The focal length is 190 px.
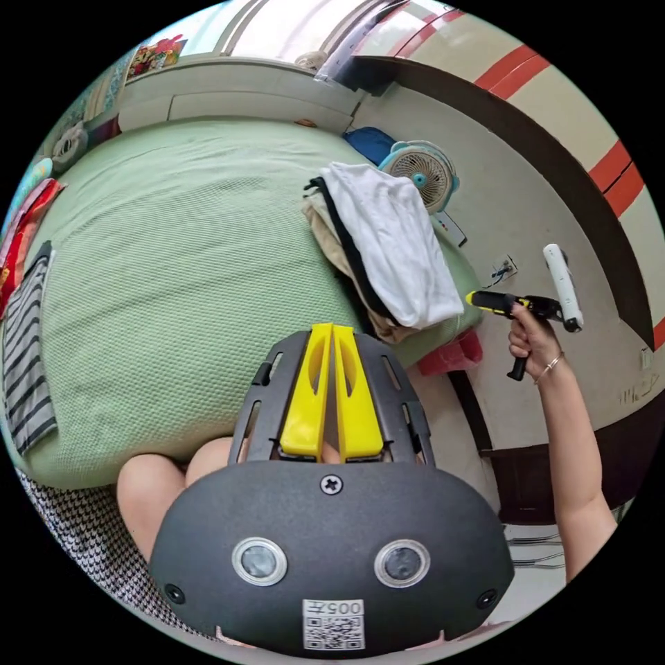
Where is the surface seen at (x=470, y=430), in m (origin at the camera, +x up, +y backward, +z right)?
(-0.763, -1.232, 1.085)

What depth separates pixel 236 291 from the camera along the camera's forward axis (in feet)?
1.064

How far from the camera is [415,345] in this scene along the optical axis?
1.601 feet

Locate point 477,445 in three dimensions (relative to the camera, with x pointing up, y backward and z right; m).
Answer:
(-0.911, -1.195, 1.180)

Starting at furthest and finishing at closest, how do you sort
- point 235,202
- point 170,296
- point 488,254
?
point 488,254 → point 235,202 → point 170,296

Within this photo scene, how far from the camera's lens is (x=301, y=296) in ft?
1.215

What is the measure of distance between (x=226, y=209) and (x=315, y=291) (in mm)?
309

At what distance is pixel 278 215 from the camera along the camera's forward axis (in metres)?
0.422

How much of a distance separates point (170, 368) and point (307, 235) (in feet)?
1.302

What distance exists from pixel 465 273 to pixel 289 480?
1.030m

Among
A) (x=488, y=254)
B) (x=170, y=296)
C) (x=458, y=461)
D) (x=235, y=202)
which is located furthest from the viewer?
(x=458, y=461)

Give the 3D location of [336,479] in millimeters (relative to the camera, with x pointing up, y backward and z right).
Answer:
(-42, -49, 0)

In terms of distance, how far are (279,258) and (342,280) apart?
0.145m

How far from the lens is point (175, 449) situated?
0.207 metres

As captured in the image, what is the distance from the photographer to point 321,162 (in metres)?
0.672

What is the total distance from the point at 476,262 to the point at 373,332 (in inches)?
41.81

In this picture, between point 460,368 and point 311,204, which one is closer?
point 311,204

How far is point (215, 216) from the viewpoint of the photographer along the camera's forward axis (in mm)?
351

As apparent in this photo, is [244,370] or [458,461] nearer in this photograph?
[244,370]

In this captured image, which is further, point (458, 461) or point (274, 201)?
point (458, 461)

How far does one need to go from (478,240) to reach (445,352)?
0.707 metres

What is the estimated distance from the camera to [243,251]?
352mm

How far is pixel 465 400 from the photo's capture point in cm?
123.9
